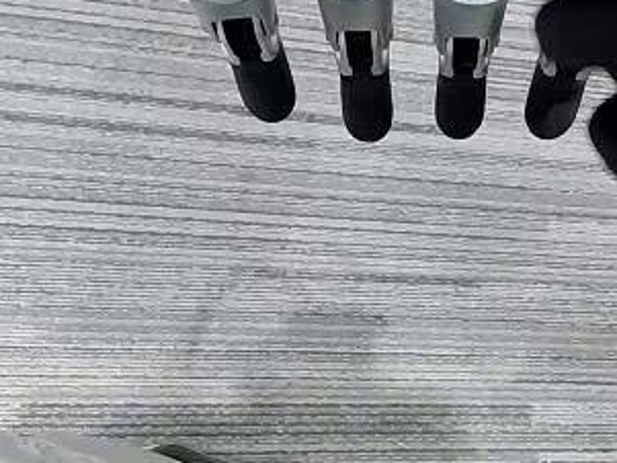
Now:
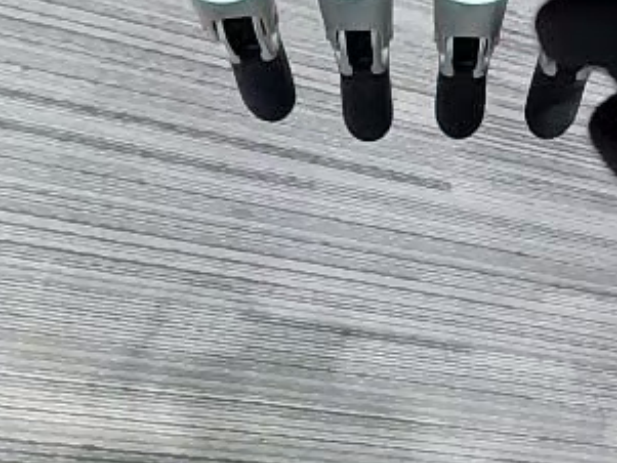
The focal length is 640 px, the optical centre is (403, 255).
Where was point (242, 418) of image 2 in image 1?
[271, 366]
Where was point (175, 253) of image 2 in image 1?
[189, 220]
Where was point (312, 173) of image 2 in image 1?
[311, 131]
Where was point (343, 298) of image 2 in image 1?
[353, 247]
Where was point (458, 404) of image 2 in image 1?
[473, 334]
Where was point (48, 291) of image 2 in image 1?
[75, 268]
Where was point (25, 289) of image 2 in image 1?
[54, 268]
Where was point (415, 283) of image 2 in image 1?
[420, 226]
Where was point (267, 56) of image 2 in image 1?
on the gripper
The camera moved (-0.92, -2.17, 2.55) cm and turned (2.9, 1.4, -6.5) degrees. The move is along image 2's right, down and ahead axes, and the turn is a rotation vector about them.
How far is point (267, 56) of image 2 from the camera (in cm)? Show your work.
In image 1: it moves with the camera, so can't triangulate
Depth ≈ 16.0 cm
